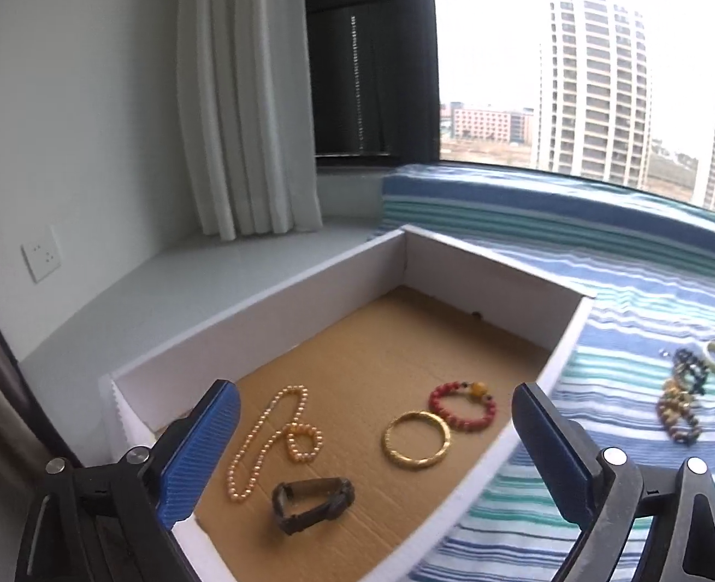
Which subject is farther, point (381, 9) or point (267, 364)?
point (381, 9)

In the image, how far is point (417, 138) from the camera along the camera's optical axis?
2.623 feet

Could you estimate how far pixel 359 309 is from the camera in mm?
510

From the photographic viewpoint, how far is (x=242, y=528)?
23.7 centimetres

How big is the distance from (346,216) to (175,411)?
63.8cm

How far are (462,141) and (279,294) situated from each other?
67.1cm

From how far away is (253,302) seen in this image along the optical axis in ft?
1.232

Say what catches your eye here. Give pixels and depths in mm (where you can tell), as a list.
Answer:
- dark watch (312,504)
- gold bangle (417,438)
- pearl necklace (268,441)
- shallow white box (290,304): 413 mm
- red bead bracelet (462,406)

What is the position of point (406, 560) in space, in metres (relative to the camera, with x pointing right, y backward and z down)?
(0.025, -0.139, 0.146)

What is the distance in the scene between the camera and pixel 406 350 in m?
0.426

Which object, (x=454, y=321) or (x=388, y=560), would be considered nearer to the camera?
(x=388, y=560)

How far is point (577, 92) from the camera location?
1.974 ft

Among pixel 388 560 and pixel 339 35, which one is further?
pixel 339 35

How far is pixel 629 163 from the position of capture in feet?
2.049

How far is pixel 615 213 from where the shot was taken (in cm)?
57.6

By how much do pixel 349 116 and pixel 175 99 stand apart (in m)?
0.490

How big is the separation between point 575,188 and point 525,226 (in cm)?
16.8

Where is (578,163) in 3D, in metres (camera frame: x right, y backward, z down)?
(0.567, -0.694, -0.331)
